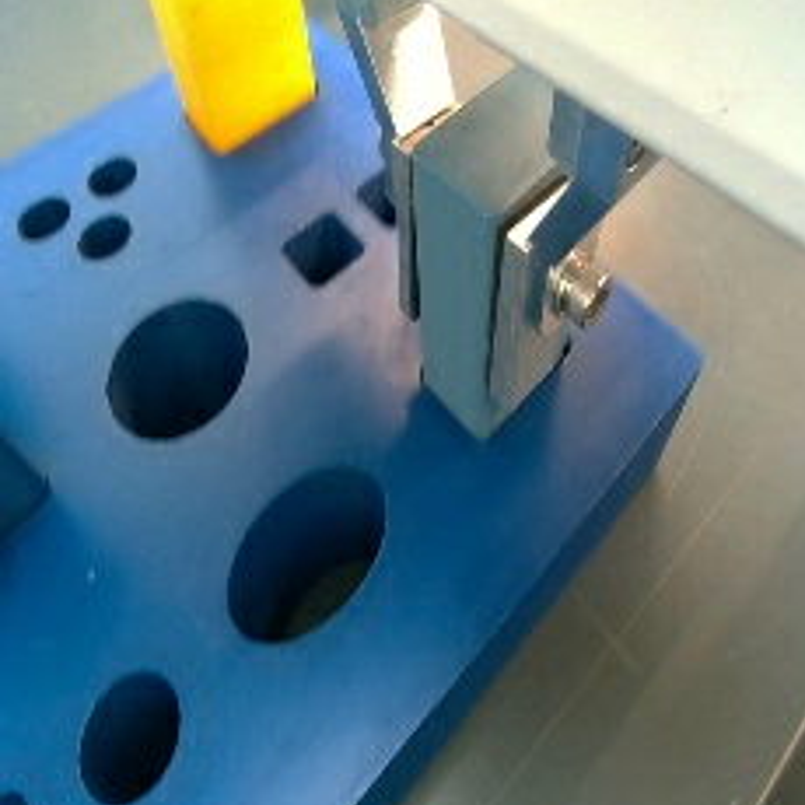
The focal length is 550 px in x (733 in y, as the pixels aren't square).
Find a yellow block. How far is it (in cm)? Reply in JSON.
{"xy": [232, 61], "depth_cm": 20.4}
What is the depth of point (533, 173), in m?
0.120
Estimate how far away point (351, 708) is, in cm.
12.9
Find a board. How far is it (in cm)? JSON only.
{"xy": [421, 656], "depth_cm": 13.5}
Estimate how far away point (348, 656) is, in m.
0.135
